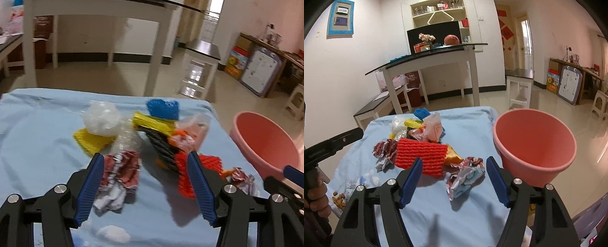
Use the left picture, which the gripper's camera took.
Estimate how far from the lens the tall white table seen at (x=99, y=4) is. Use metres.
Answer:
0.527 m
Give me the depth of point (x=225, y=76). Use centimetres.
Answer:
243.7 cm
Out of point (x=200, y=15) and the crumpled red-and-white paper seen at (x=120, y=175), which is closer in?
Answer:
the crumpled red-and-white paper seen at (x=120, y=175)
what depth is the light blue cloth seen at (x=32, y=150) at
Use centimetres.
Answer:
23.4 cm
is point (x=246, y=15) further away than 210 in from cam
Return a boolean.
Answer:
false
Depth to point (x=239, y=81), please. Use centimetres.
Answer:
243.5 cm
